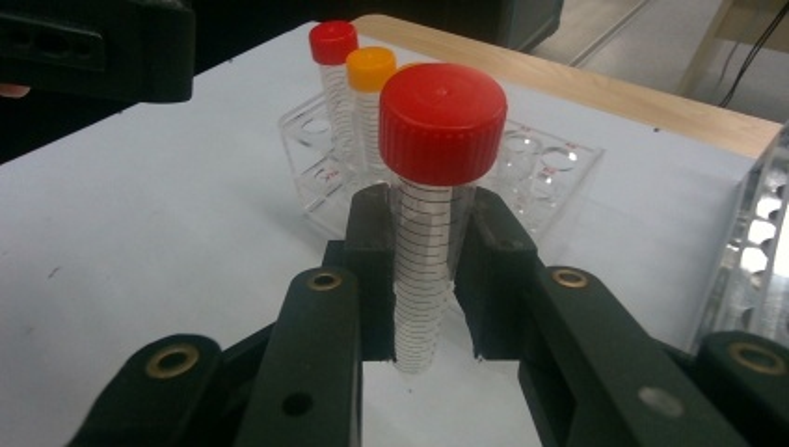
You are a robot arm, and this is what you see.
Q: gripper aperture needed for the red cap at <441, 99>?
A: It's about 1.9 cm across.
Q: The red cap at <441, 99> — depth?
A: 6.0 cm or so.
